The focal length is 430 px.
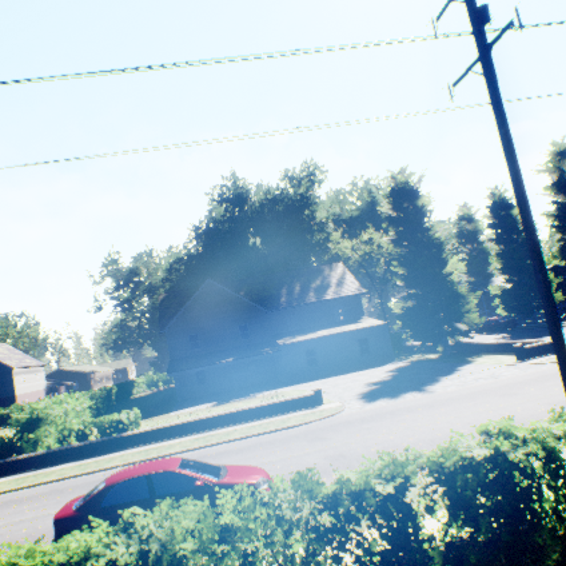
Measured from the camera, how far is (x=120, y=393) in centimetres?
5287

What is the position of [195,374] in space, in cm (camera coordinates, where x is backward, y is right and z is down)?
(-4085, -863, 906)

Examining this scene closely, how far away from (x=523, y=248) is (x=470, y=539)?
49781 millimetres

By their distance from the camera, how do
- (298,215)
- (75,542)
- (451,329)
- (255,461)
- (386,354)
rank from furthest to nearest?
(298,215) > (386,354) > (451,329) > (255,461) > (75,542)

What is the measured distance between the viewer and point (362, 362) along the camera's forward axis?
3876cm

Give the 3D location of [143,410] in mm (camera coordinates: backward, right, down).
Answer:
(-37465, -12731, 11670)

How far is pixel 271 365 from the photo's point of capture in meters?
42.3

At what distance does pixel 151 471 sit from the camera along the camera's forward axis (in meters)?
9.16

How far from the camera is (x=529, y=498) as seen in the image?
6.62 m

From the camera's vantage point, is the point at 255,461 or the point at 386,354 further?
the point at 386,354

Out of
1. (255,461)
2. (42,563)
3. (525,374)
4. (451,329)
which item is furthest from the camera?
(451,329)

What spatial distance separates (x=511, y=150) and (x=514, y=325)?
42.2m

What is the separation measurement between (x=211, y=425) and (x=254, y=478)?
12.6 meters

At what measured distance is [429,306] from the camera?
112 ft

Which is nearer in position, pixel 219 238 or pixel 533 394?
pixel 533 394

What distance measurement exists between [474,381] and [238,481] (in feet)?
52.5

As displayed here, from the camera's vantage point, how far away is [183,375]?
40645 millimetres

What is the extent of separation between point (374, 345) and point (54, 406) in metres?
26.8

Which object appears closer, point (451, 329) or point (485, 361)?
point (485, 361)

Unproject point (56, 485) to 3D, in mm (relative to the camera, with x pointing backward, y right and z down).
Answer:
(-16100, -9055, 8109)

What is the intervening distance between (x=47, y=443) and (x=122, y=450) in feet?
15.1

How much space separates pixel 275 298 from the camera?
4466 cm

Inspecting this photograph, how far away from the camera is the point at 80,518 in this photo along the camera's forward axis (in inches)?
335
